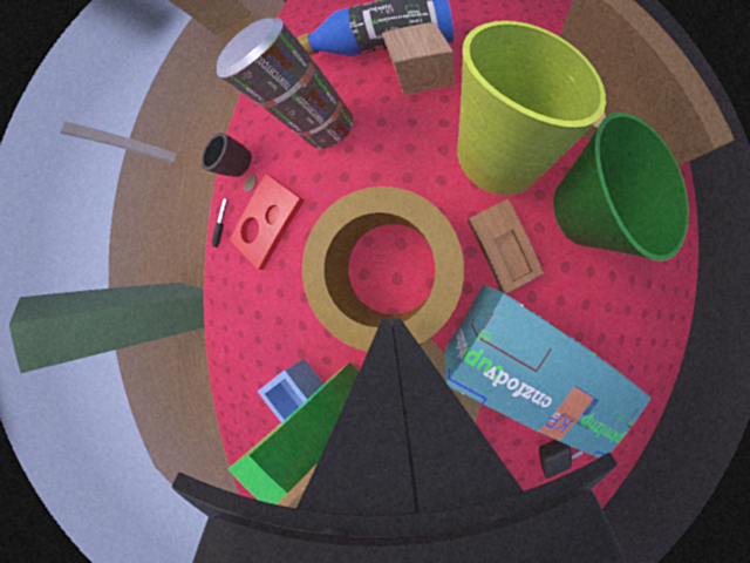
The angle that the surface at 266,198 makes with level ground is 1°.
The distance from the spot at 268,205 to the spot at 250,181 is 0.054 meters.
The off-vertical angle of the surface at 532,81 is 0°.
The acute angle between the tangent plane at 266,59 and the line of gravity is 1°.
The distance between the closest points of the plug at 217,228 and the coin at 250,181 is 0.026 meters.
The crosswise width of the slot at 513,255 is 0.018 meters.
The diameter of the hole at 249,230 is 0.028 meters.
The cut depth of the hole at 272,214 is 0.006 meters.
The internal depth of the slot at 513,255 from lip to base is 0.006 meters.
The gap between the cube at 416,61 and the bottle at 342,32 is 0.004 meters.
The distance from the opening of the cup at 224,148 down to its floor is 0.042 meters.
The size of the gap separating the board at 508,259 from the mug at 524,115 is 0.007 meters.
